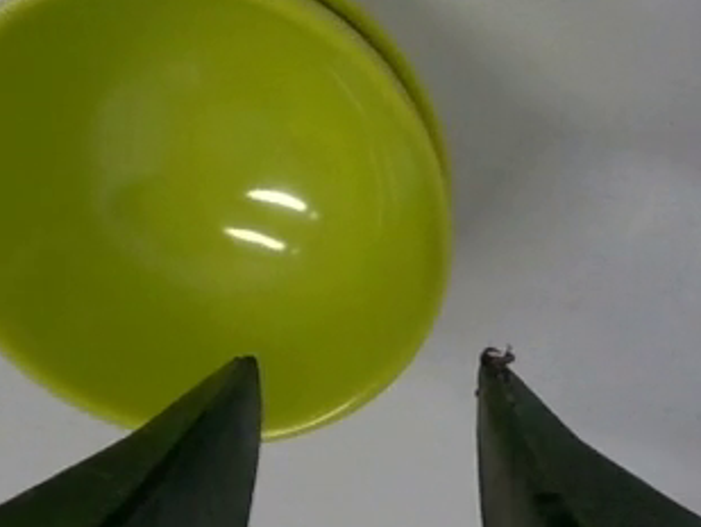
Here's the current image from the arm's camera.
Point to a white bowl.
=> There isn't a white bowl in this view.
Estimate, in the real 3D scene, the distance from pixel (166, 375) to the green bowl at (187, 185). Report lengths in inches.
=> 1.9 inches
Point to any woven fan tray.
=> No woven fan tray in view, so I can't say.
